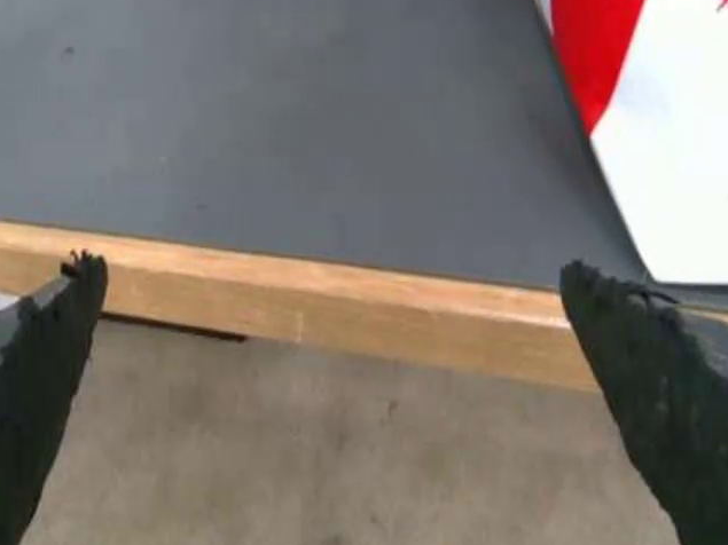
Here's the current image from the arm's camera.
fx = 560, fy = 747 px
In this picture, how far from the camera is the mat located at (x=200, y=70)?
Close to 0.345 meters.
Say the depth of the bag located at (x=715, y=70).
0.202 meters, roughly.
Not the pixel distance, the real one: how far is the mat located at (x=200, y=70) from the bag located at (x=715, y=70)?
I'd say 0.265 meters.
